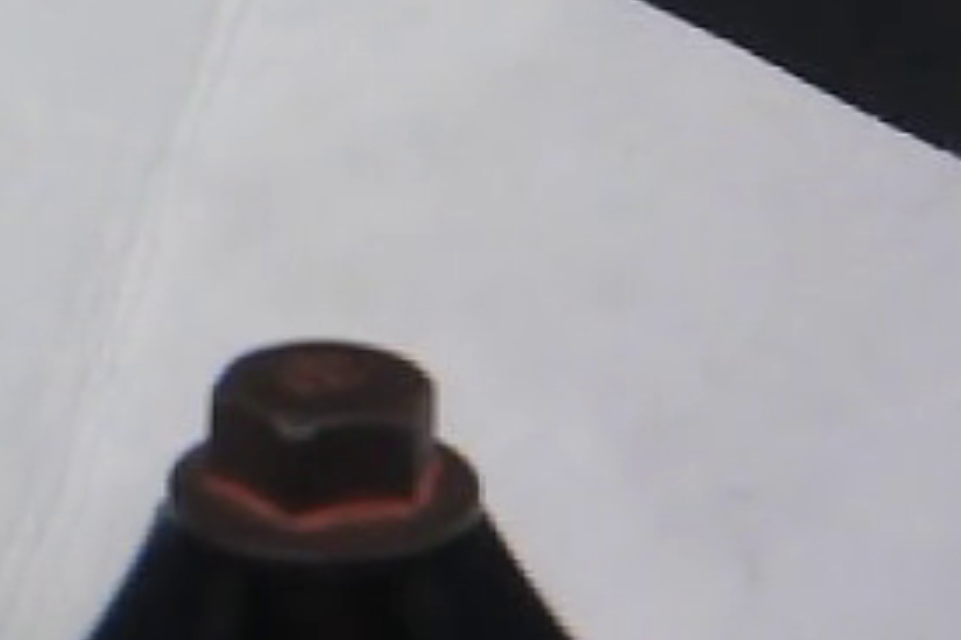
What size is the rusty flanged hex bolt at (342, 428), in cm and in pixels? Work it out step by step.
Physical size ≈ 1.5 cm
Endpoints: (211, 428), (431, 428)
Size in the image = 431 - 211 = 220 px
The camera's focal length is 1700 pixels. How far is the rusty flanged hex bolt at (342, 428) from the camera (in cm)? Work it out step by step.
Distance = focal length · physical size / size in the image = 1700 · 1.5 / 220 = 11.6 cm
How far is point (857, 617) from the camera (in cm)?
40.1
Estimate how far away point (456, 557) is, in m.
0.104
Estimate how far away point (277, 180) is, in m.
0.390
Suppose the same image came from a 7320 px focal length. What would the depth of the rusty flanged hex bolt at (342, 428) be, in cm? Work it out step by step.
Distance = focal length · physical size / size in the image = 7320 · 1.5 / 220 = 49.9 cm
